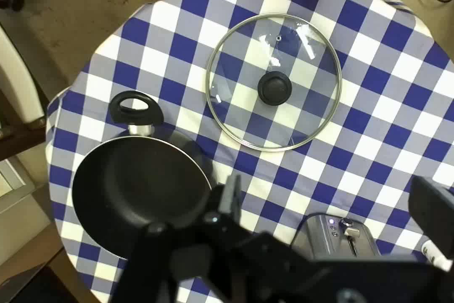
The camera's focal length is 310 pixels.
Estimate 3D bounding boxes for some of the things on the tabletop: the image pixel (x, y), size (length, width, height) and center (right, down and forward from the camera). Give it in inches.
1. glass pot lid: [273, 83], [9.5, 9.5, 1.1], [3.3, -4.6, 21.8] in

